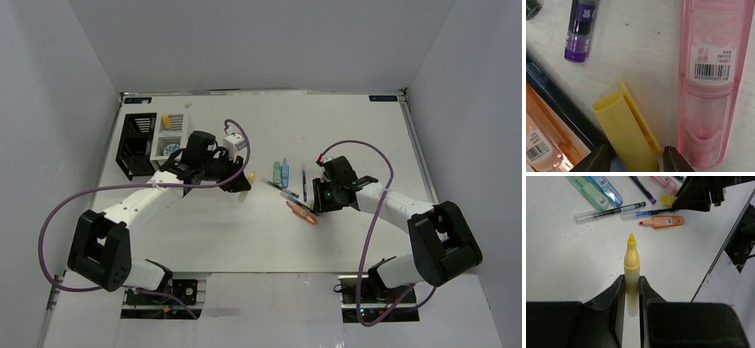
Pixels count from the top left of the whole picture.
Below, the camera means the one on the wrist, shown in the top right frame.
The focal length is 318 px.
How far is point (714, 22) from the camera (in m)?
0.114
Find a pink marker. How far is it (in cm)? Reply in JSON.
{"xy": [718, 58], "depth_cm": 11.9}
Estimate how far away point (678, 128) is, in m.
0.142
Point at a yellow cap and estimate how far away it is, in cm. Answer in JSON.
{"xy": [626, 132], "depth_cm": 13.2}
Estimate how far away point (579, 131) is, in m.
0.152
